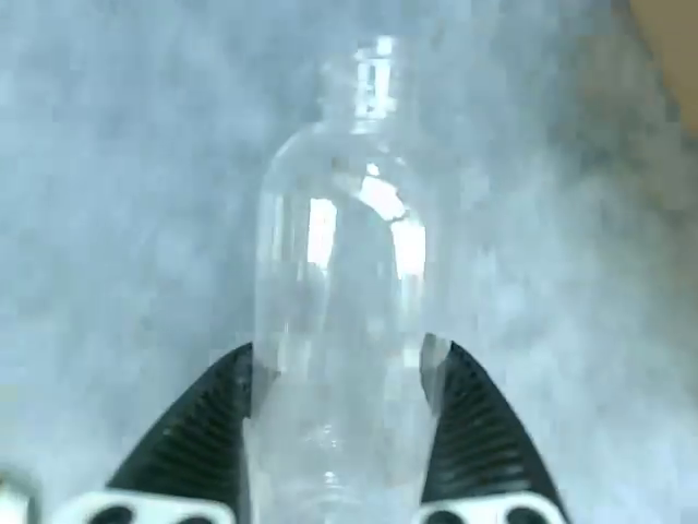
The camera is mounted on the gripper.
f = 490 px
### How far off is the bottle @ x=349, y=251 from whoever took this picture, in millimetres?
The camera is 119 mm from the bottle @ x=349, y=251.

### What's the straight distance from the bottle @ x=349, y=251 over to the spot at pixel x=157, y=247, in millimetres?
Around 49 mm.

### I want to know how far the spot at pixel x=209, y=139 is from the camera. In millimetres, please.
I'd say 115 mm.

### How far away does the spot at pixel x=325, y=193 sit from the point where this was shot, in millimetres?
It's 116 mm away.

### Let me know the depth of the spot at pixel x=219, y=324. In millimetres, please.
The spot at pixel x=219, y=324 sits about 131 mm away.

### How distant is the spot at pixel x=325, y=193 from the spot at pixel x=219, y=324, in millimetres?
I'd say 47 mm.

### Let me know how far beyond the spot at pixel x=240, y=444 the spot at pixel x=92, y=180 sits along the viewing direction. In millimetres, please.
The spot at pixel x=92, y=180 sits 29 mm further back.

